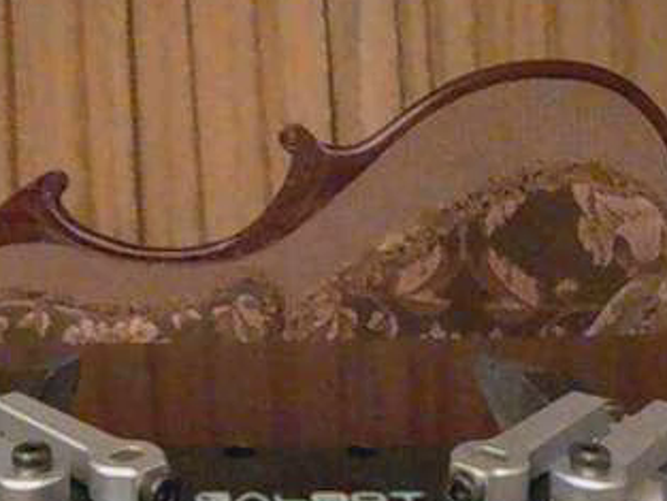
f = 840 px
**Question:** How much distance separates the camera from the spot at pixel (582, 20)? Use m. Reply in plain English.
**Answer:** Around 2.29 m.

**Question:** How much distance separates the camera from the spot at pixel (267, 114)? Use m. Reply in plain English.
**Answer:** Around 2.33 m.

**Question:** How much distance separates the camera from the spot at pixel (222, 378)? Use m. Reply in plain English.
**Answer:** Around 0.57 m.

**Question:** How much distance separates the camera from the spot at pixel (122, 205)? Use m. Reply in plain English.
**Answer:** Around 2.37 m.

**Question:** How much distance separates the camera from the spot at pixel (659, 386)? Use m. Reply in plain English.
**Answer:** Around 0.53 m.

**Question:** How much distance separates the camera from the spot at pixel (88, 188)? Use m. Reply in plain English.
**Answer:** Around 2.37 m.

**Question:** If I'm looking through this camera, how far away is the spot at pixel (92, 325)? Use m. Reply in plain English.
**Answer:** Depth: 1.62 m.

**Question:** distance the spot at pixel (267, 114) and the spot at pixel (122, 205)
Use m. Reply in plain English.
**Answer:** Just about 0.50 m.

